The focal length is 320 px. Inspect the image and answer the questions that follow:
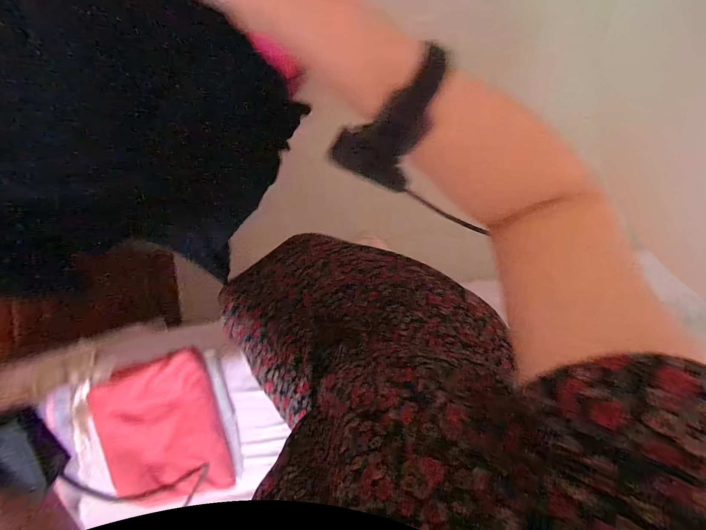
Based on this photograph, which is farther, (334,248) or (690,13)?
(690,13)

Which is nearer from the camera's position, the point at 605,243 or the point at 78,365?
the point at 605,243

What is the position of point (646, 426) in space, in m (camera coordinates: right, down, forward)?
(0.120, 0.066, 0.131)

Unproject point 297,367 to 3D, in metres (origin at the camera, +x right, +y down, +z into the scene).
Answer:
(-0.098, 0.181, 0.568)

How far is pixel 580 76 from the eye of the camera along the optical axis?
0.986m

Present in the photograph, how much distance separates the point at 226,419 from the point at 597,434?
66.7 centimetres

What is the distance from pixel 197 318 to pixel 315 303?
3.101ft

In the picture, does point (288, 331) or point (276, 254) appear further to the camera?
point (276, 254)

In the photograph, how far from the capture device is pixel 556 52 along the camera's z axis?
4.554ft

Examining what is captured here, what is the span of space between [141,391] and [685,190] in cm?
135.6

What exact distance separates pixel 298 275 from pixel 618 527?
23.50 inches

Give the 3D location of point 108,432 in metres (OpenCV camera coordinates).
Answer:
(-0.494, 0.338, 0.647)

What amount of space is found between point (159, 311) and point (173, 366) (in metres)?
0.649

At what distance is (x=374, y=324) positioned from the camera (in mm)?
509

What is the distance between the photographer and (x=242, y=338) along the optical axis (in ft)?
2.093

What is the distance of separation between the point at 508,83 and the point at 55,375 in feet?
6.363

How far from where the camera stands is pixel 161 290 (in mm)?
1153

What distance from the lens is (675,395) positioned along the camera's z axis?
132 millimetres

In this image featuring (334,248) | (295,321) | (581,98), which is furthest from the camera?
(581,98)

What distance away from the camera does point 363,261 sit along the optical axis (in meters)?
0.625

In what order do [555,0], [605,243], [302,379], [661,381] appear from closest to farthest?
[661,381] → [605,243] → [302,379] → [555,0]

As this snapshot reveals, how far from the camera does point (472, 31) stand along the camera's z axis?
1.428 meters

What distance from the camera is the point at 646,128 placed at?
0.881m
